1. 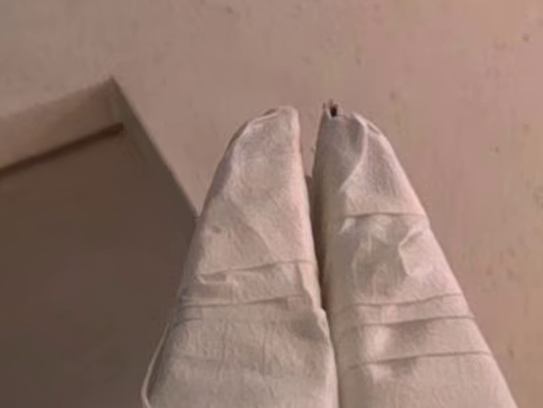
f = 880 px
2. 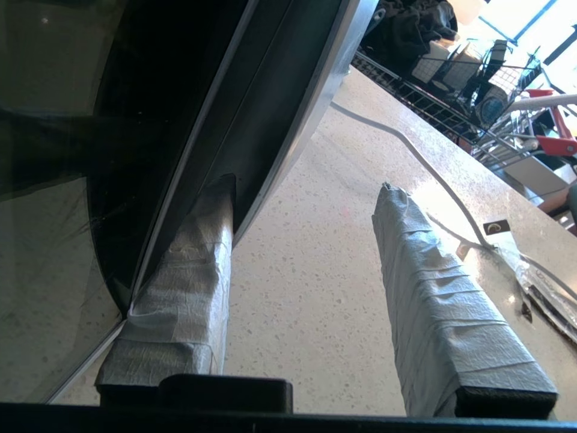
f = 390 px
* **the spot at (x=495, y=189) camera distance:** 0.62m
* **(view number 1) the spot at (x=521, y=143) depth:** 0.46m
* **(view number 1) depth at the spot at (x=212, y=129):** 0.46m
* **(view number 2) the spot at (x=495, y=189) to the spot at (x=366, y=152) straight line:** 0.25m
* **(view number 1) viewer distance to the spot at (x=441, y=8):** 0.51m
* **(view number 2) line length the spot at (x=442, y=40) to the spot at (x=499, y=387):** 1.18m
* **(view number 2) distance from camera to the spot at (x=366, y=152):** 0.51m
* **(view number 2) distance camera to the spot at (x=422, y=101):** 1.09m
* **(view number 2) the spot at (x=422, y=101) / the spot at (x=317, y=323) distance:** 0.94m
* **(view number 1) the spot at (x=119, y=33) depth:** 0.49m
